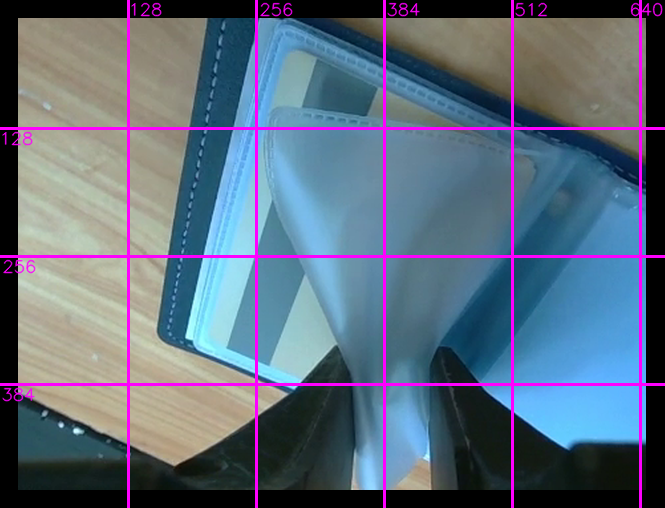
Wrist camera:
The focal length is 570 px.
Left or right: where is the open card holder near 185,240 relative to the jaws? left
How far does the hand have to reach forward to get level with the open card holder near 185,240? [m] ~0.025 metres
